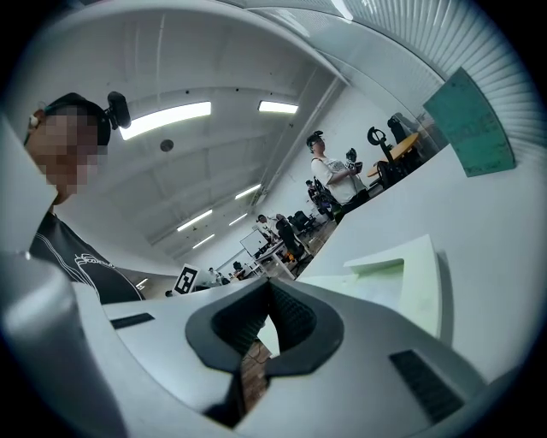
depth of point 200,245
In meters, please. Tell me briefly. It's about 5.84m away.
depth from camera for point 346,188
In meters, please. Tell me briefly. Close to 1.32m.
So how far away from us is point 169,168 in this picture in meters? Tell me briefly. 2.70m.
